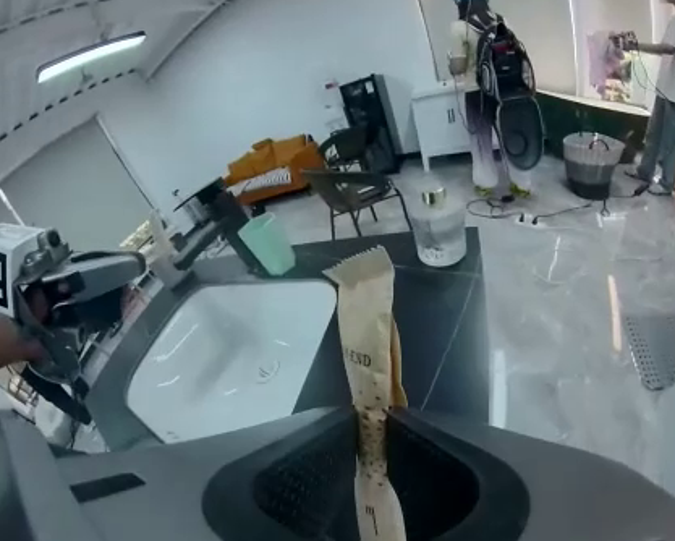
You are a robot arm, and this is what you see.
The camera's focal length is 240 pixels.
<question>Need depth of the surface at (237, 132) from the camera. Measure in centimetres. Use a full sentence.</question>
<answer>The distance from the camera to the surface at (237, 132) is 328.4 centimetres.</answer>
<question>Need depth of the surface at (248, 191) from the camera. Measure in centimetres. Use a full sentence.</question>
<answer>The distance from the camera to the surface at (248, 191) is 325.1 centimetres.</answer>
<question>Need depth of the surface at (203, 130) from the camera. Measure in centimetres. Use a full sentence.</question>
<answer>The distance from the camera to the surface at (203, 130) is 341.3 centimetres.</answer>
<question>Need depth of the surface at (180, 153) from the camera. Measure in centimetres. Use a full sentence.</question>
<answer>The distance from the camera to the surface at (180, 153) is 373.9 centimetres.</answer>
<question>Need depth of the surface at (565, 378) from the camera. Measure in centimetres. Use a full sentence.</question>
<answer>The distance from the camera to the surface at (565, 378) is 63.4 centimetres.</answer>
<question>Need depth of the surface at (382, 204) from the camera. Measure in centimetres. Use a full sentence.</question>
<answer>The distance from the camera to the surface at (382, 204) is 213.2 centimetres.</answer>
